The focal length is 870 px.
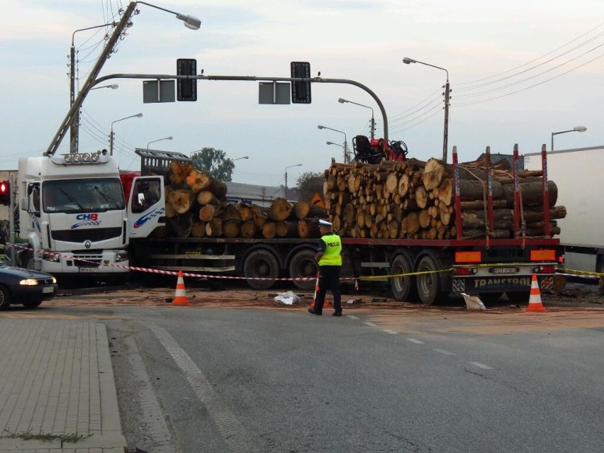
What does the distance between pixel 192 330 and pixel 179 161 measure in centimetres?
1309

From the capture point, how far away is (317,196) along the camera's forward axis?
24766 millimetres

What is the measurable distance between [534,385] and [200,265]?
15.6m

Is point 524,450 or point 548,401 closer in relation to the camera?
point 524,450

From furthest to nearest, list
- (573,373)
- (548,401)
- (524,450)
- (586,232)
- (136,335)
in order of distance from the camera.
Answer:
1. (586,232)
2. (136,335)
3. (573,373)
4. (548,401)
5. (524,450)

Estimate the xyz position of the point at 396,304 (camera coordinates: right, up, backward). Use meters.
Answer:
(1.98, -1.63, -18.27)

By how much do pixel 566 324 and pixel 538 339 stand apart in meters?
2.12

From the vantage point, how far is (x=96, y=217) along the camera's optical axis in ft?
70.9

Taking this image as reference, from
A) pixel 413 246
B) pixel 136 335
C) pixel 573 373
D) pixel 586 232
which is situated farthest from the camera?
pixel 586 232

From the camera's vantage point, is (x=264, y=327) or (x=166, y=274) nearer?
(x=264, y=327)

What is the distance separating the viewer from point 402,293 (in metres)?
18.8

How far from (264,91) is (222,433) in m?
20.9

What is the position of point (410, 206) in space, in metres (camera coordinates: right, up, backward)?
(2.28, 0.42, -18.27)

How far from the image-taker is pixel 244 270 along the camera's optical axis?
22797 mm

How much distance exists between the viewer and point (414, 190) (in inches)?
718

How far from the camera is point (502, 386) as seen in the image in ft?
27.6

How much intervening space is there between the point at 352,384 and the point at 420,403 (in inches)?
42.4

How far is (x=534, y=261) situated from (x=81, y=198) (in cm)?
1096

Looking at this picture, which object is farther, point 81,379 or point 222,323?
point 222,323

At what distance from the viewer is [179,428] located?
704 cm

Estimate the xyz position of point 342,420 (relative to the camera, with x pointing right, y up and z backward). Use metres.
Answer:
(0.33, -1.58, -7.09)

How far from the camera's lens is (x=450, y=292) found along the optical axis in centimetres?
1762

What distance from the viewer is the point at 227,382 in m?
8.82
